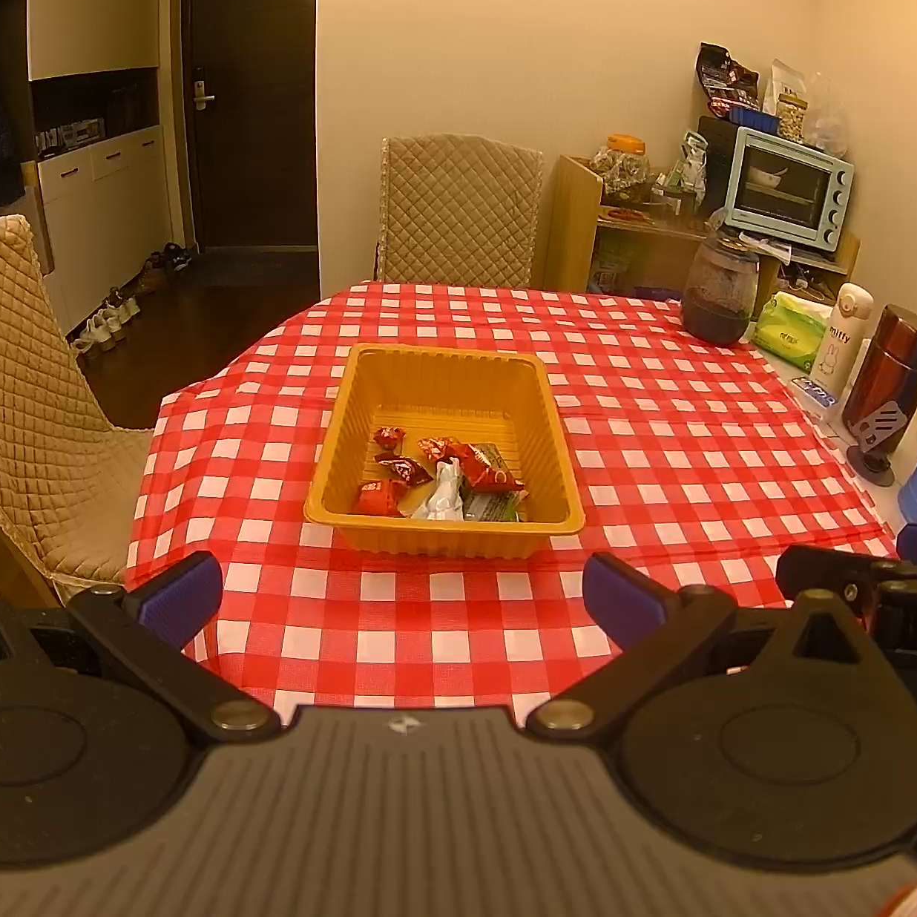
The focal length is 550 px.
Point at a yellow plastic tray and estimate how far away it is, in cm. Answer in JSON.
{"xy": [469, 396], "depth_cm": 63.1}
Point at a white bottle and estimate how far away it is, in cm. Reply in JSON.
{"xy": [848, 319], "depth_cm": 62.9}
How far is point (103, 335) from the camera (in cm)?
225.6
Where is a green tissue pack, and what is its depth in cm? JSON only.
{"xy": [790, 326], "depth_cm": 78.4}
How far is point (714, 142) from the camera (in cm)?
128.9
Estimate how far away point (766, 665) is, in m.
0.061
